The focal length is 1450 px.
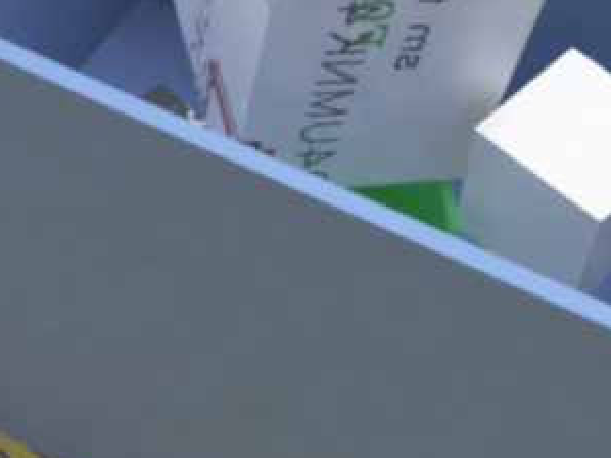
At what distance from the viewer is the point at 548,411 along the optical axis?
0.986 ft

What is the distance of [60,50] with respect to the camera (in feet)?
1.894

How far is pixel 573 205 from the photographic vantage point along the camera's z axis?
35.6 centimetres

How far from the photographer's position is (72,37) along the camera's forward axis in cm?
58.2

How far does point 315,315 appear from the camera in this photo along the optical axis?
322mm

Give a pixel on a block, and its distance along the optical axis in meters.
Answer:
(571, 174), 0.360 meters

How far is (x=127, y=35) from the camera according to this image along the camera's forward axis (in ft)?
1.992
